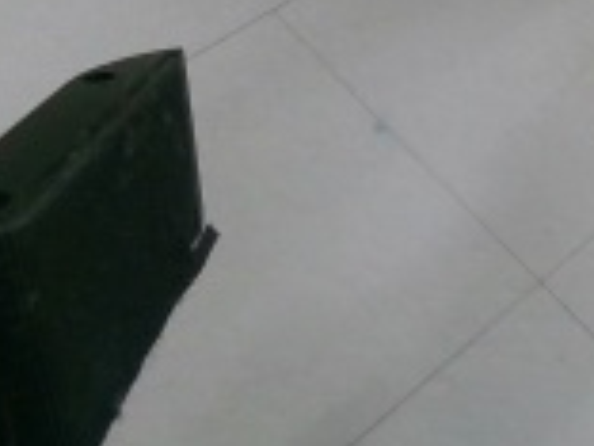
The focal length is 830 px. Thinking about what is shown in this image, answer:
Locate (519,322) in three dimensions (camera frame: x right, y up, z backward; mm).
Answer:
(44, -20, -161)

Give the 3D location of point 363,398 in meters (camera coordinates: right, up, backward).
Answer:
(0.013, -0.033, -0.157)

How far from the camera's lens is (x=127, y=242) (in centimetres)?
9.2

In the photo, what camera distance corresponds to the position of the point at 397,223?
17.3 centimetres

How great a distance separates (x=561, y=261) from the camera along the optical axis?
166 millimetres

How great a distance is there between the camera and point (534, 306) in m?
0.16

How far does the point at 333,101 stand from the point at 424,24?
32mm

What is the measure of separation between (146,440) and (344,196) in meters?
0.06

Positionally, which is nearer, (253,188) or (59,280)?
(59,280)

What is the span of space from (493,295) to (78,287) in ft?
0.33

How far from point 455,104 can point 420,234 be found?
0.113 ft

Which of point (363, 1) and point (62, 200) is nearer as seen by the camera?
point (62, 200)

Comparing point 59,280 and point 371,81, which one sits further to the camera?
point 371,81

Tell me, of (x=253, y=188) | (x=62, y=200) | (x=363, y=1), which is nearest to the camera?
(x=62, y=200)

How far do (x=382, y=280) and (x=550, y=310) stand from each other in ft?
0.11

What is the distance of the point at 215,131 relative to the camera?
187 mm

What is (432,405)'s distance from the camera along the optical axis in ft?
0.51

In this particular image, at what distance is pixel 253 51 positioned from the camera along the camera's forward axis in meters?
0.20

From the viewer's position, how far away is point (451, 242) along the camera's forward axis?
0.17 m

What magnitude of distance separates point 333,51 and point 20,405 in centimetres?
13.2

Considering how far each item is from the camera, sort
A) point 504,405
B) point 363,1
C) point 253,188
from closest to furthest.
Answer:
point 504,405 < point 253,188 < point 363,1

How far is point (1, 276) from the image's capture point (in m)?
0.07

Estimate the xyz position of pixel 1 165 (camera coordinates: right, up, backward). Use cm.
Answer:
(-2.7, 0.5, -8.3)
